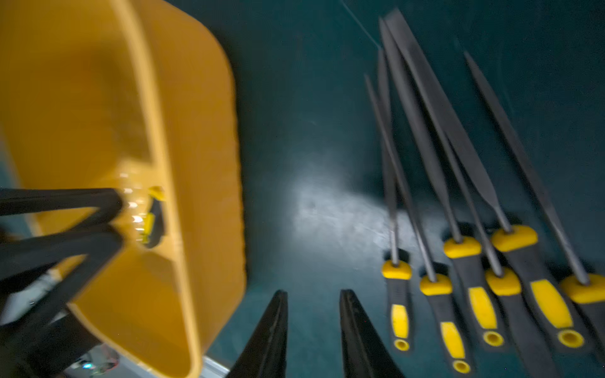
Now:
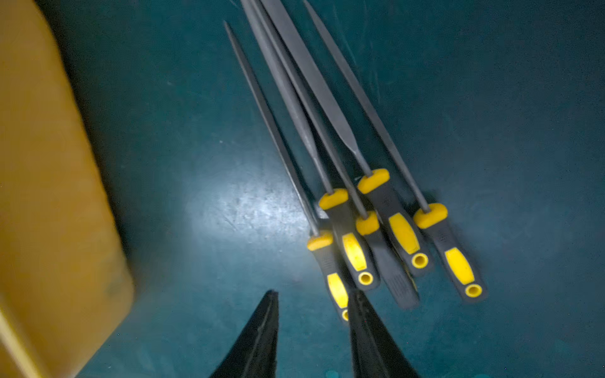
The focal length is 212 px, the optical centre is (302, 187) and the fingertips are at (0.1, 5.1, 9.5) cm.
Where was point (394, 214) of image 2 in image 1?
[538, 279]
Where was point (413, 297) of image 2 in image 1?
[555, 374]
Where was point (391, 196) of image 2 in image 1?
[536, 257]
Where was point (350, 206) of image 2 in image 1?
[482, 260]
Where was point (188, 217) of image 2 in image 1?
[301, 233]
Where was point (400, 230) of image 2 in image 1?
[546, 299]
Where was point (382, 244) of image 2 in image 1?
[519, 308]
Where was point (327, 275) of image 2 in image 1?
[441, 322]
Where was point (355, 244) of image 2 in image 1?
[484, 300]
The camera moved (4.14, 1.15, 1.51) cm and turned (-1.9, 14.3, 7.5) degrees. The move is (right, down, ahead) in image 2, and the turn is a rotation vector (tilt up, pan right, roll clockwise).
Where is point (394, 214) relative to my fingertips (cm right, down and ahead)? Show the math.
Match in image 1: (538, 279)
Lens distortion: small
Without the rotation = (538, 279) rotated by (1.9, -14.3, -7.5) degrees = (449, 232)
Shift in x = 449 - 394 = 55 px
Pixels from centre = 449 - 302 = 147 px
Depth = (focal length × move right - pixels from centre × move ahead) / shift = (212 × 4.14 - 147 × 1.51) / 55 = (877.68 - 221.97) / 55 = 655.71 / 55 = 11.9 cm
Right of the camera = (x - centre x) × depth / focal length = (394 - 302) × 11.9 / 212 = 5.2 cm
Down from the camera = (y - centre y) × depth / focal length = (214 - 187) × 11.9 / 212 = 1.5 cm
Offset = (right, down, depth) - fingertips = (5.2, 1.5, 11.9) - (0.1, 5.1, 9.5) = (5.1, -3.6, 2.4) cm
Between the fingers? no
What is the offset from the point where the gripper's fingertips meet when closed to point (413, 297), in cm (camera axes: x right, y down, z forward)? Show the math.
Match in image 1: (555, 374)
Lens distortion: small
Without the rotation = (555, 374) rotated by (1.9, -14.3, -7.5) degrees = (466, 301)
Shift in x = 466 - 413 = 53 px
Pixels from centre = 466 - 302 = 164 px
Depth = (focal length × move right - pixels from centre × move ahead) / shift = (212 × 4.14 - 164 × 1.51) / 53 = (877.68 - 247.64) / 53 = 630.04 / 53 = 11.9 cm
Right of the camera ≈ 6.2 cm
Down from the camera ≈ 5.8 cm
Offset = (right, down, depth) - fingertips = (6.2, 5.8, 11.9) - (0.1, 5.1, 9.5) = (6.1, 0.7, 2.4) cm
Between the fingers? no
